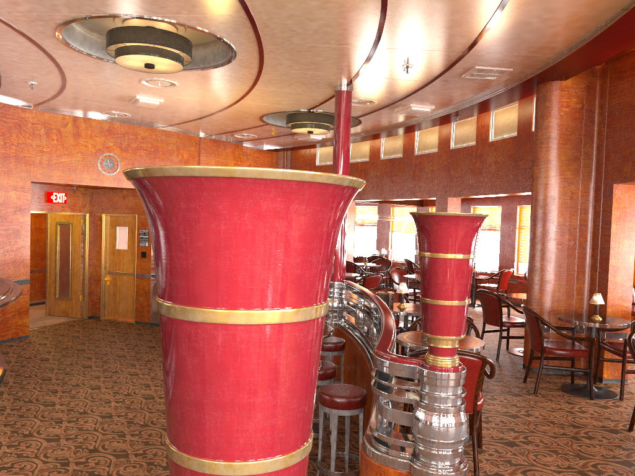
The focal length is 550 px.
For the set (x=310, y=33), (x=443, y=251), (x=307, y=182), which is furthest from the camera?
(x=310, y=33)

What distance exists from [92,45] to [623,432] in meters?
6.02

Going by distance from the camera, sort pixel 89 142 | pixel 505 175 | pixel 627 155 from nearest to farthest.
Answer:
pixel 627 155 → pixel 505 175 → pixel 89 142

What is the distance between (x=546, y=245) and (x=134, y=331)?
672 centimetres

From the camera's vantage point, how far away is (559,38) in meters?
4.71

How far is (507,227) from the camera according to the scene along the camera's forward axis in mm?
11535

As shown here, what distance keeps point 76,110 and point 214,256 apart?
9016 mm

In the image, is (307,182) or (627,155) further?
(627,155)

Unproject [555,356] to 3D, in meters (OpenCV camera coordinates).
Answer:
(2.58, 1.21, 5.98)

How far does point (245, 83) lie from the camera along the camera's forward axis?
6648 mm

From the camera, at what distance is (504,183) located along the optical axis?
7774 mm

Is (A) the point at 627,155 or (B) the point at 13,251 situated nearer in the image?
(A) the point at 627,155

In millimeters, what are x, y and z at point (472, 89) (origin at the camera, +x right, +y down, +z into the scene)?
(1843, -1860, 6551)

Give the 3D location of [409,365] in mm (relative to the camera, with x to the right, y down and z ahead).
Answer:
(467, 608, 2792)

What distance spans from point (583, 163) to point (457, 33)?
2.27m

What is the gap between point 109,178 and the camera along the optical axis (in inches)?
368

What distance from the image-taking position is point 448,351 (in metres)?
2.71

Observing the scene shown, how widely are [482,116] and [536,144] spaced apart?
2423 mm

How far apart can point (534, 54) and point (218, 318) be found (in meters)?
5.25

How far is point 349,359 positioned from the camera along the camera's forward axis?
19.7ft

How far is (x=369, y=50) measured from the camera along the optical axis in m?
5.21

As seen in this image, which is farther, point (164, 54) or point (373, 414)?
point (164, 54)

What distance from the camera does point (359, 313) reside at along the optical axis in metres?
5.86
